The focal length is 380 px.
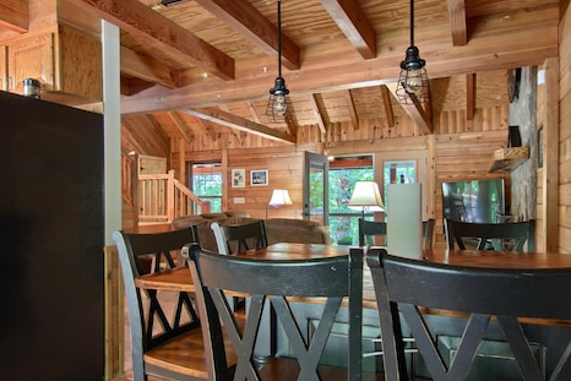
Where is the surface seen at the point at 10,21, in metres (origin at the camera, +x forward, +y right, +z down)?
(2.69, -1.81, -1.12)

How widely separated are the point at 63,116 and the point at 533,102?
3508 millimetres

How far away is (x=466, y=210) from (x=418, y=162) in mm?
1459

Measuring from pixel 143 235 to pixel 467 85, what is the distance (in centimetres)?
520

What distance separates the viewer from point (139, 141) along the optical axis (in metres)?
8.06

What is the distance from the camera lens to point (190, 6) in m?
2.88

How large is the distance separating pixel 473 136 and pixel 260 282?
6078 mm

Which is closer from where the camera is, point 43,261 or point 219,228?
point 219,228

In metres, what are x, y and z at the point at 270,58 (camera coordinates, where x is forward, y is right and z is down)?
(3.70, -0.14, -1.26)

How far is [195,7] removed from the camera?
2.90 m

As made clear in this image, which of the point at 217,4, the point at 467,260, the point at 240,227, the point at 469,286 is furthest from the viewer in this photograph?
the point at 217,4

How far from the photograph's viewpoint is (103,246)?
2571 millimetres

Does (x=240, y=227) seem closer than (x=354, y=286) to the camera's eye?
No

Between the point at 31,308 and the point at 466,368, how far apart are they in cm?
227

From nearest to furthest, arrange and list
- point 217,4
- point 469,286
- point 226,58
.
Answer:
point 469,286, point 217,4, point 226,58

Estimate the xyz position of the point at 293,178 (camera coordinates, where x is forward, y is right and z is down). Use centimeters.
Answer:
(771, 18, -24)

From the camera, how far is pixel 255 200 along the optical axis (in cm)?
798

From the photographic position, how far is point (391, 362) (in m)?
0.79

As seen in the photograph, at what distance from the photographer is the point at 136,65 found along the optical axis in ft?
12.3

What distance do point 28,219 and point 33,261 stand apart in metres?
0.23

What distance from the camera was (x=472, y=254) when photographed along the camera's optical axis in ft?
5.74

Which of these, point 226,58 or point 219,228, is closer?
point 219,228

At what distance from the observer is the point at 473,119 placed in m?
6.00
